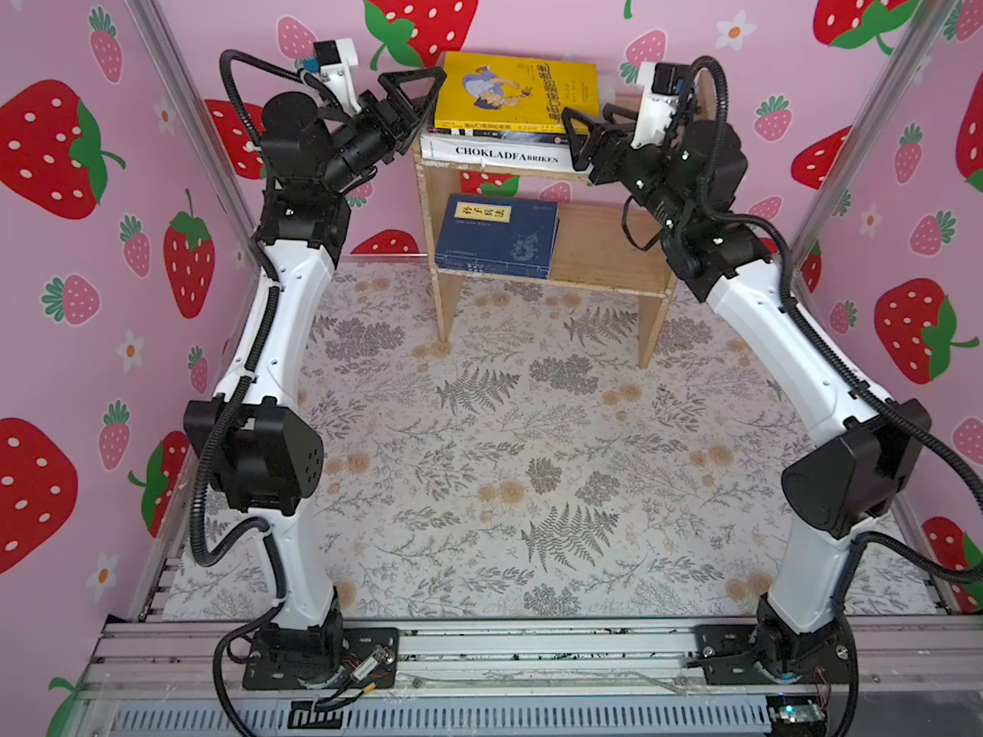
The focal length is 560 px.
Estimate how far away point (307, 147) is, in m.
0.57
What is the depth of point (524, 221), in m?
0.93
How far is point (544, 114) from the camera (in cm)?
72.0
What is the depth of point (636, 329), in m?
1.13
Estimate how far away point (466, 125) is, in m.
0.71
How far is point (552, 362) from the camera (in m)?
1.07
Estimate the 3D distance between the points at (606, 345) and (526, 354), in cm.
15.9
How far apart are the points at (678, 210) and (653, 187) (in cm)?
4.5
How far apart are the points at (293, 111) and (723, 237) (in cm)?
46.0
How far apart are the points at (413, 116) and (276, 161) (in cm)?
15.6
